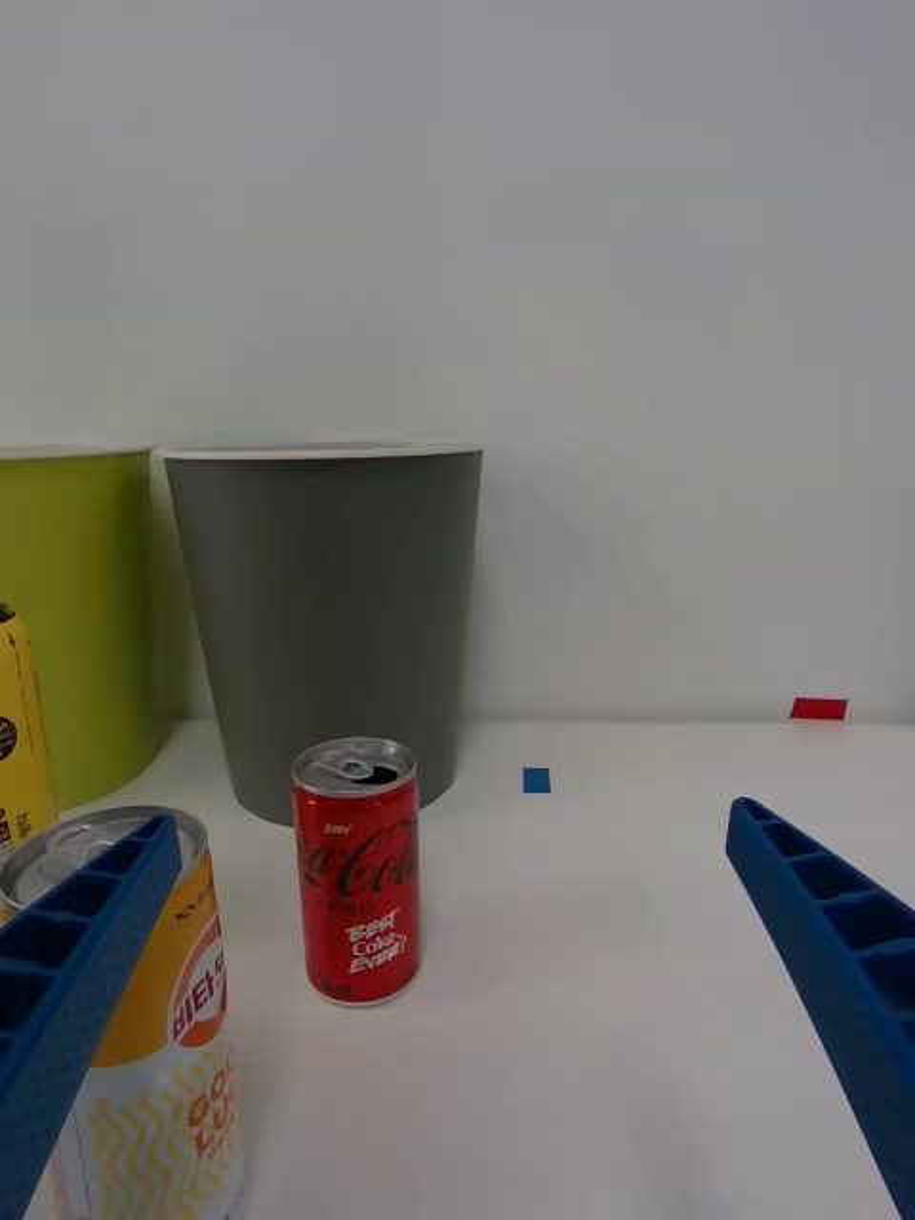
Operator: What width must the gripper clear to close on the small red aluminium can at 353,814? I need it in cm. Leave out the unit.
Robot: 4.9
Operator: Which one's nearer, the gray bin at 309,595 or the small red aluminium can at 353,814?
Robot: small red aluminium can
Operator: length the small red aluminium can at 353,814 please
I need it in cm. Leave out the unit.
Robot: 11.3
